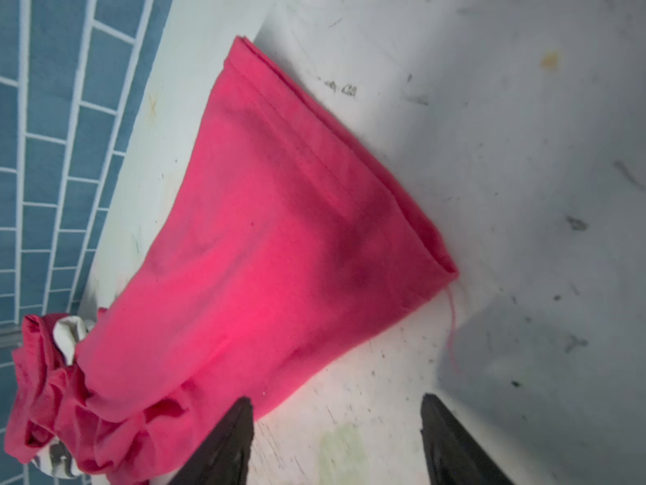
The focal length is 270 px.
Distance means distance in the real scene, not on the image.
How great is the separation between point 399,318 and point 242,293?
8.7cm

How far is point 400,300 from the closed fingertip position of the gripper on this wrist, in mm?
45

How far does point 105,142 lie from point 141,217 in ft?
0.461

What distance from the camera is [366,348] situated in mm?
121

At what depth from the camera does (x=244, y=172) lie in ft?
0.509

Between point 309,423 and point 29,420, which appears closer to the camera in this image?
point 309,423

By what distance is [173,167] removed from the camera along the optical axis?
26.6 cm

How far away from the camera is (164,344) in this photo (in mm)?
212

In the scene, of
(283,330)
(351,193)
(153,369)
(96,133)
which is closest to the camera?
(351,193)

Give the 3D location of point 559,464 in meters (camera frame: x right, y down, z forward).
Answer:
(0.071, 0.062, 0.076)

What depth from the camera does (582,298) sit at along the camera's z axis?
0.245ft

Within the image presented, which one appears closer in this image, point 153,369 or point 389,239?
point 389,239

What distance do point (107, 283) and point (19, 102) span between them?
0.237 meters

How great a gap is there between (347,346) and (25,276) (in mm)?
691

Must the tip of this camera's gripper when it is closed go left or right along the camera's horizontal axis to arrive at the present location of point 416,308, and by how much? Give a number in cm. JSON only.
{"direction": "right", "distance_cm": 3.4}

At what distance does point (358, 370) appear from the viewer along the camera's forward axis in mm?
124

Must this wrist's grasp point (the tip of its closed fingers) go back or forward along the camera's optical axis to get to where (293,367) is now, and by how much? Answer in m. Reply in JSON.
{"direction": "forward", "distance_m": 0.046}

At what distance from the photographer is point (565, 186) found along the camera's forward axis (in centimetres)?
7.8

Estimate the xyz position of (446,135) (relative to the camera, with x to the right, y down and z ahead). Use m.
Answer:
(0.046, -0.037, 0.101)

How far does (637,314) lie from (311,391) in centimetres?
12.9

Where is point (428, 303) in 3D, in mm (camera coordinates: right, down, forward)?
(41, 22, 103)

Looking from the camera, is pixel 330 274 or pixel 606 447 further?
pixel 330 274

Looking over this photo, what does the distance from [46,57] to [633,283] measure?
46.2 cm

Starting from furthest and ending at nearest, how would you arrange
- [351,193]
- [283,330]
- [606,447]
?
[283,330]
[351,193]
[606,447]

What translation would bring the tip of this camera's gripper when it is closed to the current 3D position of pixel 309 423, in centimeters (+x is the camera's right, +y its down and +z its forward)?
(-0.9, 3.8, 5.1)

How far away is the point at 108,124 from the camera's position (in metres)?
0.368

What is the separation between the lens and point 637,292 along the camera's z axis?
2.66 inches
